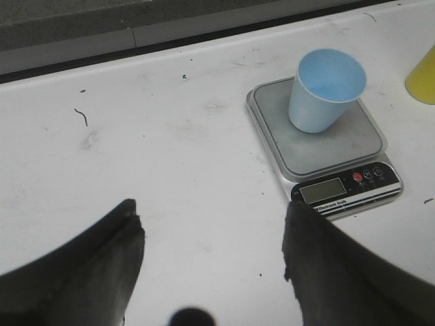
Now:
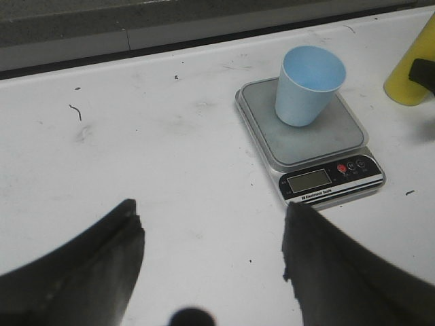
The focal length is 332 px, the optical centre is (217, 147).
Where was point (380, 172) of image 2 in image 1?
[398, 180]
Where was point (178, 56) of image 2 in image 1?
[186, 52]
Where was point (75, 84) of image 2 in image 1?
[80, 86]
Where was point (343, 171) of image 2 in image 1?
[359, 180]
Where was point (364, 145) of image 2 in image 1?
[383, 151]
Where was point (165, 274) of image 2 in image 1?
[174, 289]
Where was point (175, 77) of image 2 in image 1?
[183, 76]
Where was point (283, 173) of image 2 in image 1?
[295, 183]
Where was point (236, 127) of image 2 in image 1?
[247, 131]
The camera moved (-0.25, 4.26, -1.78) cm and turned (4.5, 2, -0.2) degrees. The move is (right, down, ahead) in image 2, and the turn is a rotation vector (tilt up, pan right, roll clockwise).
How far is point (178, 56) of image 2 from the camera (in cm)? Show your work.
In image 1: (186, 52)
Lens distortion: small
With the camera's turn undone = (186, 52) rotated by (-4.5, -2, 0.2) degrees = (175, 79)
Disparity in y = 79 − 56 = 23 px
Pixels from centre = 79 − 147 = -68 px
Depth = (focal length × move down − pixels from centre × move ahead) ÷ disparity = (332 × 4.26 − (-68) × (-1.78)) ÷ 23 = (1414.32 − 121.04) ÷ 23 = 1293.28 ÷ 23 = 56.2 cm
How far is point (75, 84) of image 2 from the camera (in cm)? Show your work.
In image 1: (80, 86)
Lens distortion: small
With the camera's turn undone = (80, 86) rotated by (-4.5, -2, 0.2) degrees = (68, 111)
Disparity in y = 111 − 84 = 27 px
Pixels from centre = 111 − 147 = -36 px
Depth = (focal length × move down − pixels from centre × move ahead) ÷ disparity = (332 × 4.26 − (-36) × (-1.78)) ÷ 27 = (1414.32 − 64.08) ÷ 27 = 1350.24 ÷ 27 = 50.0 cm
